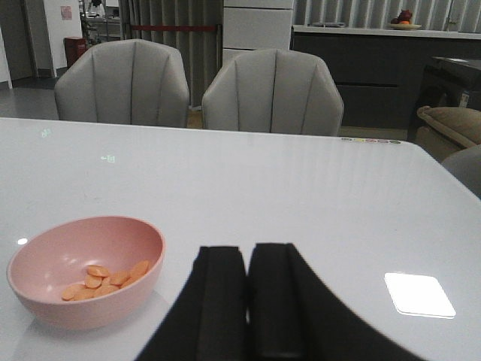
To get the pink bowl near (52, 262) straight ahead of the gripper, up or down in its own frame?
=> down
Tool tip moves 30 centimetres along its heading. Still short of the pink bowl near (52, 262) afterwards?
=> no
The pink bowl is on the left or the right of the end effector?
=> left
